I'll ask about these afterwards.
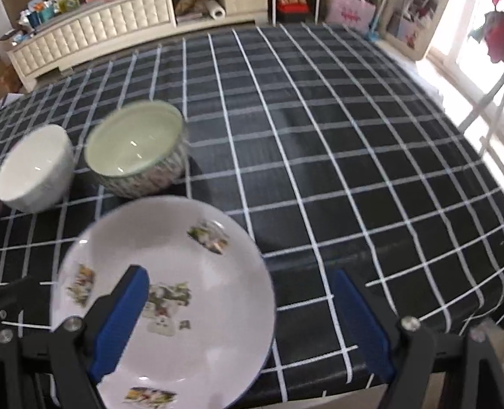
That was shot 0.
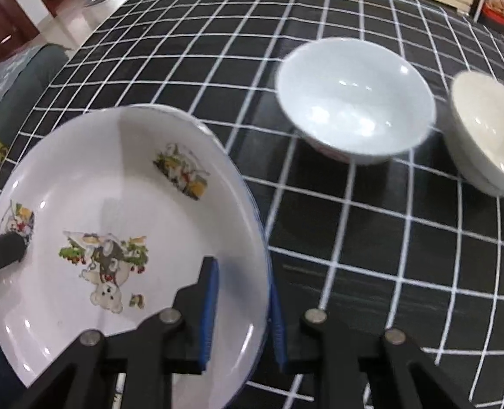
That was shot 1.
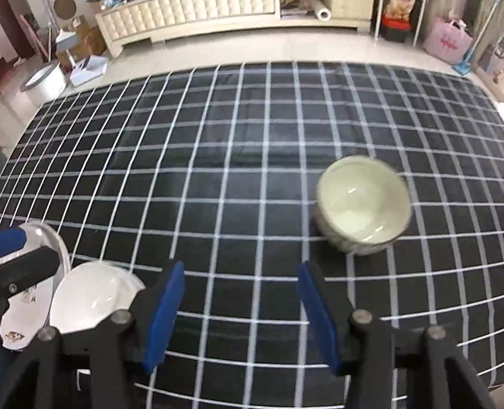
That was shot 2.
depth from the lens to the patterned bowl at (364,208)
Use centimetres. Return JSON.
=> {"answer_cm": 29.1}
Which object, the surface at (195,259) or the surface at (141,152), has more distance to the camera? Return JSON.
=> {"answer": "surface at (141,152)"}
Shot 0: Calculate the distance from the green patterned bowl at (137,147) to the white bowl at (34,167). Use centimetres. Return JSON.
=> {"answer_cm": 14.9}
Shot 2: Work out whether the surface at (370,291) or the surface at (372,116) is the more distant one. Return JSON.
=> {"answer": "surface at (372,116)"}
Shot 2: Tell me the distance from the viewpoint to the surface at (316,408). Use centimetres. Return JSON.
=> {"answer_cm": 19.9}
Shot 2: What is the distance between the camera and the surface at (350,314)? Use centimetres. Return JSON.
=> {"answer_cm": 7.9}
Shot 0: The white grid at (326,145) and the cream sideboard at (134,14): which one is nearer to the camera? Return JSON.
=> {"answer": "white grid"}
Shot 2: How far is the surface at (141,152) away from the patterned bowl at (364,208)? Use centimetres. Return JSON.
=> {"answer_cm": 32.3}
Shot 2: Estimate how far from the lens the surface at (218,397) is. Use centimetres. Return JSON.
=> {"answer_cm": 21.3}
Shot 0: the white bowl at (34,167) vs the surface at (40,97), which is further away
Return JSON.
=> {"answer": "surface at (40,97)"}
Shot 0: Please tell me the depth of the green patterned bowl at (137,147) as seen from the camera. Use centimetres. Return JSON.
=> {"answer_cm": 26.5}
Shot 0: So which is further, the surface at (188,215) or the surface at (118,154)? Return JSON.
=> {"answer": "surface at (118,154)"}
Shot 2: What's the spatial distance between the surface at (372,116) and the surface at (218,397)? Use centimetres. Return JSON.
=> {"answer_cm": 43.2}
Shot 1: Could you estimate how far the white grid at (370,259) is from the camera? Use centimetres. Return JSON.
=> {"answer_cm": 16.7}
